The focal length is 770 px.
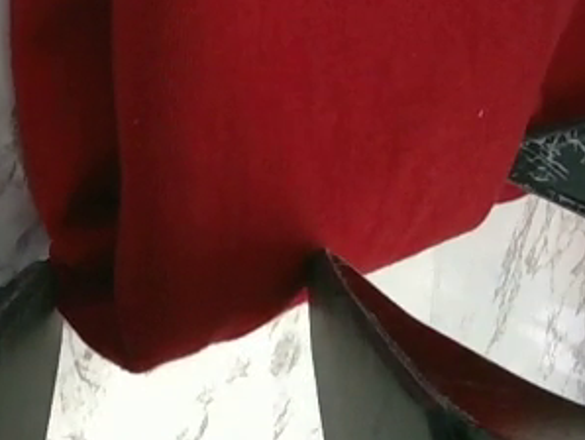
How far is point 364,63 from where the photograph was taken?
0.546 ft

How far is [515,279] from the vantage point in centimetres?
33.5

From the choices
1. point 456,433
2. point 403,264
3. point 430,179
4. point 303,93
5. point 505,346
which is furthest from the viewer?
point 505,346

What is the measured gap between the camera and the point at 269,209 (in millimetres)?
150

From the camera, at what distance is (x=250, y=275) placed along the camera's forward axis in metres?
0.151

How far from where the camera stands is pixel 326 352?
0.426ft

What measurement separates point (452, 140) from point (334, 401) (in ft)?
0.326

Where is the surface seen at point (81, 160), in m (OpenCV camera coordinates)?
(-0.038, -0.011, 0.136)

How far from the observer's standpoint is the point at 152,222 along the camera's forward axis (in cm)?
13.2

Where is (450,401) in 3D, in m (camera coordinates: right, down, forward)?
(0.016, 0.019, 0.083)

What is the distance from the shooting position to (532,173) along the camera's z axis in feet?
0.811

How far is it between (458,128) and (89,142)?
104 mm

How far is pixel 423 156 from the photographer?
0.630ft

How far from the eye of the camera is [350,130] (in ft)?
0.546

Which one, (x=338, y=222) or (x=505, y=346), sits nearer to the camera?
(x=338, y=222)

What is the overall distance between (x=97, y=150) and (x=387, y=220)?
3.07 inches

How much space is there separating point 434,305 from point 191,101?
0.580 ft

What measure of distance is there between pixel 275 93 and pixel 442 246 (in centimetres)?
14.6

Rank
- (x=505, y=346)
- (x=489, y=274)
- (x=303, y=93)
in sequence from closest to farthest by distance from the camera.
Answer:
(x=303, y=93) → (x=489, y=274) → (x=505, y=346)

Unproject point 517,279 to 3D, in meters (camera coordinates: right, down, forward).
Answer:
(0.092, 0.024, 0.337)

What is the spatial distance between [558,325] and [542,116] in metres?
0.177

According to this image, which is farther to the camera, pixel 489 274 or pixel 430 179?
pixel 489 274

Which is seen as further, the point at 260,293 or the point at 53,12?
the point at 260,293
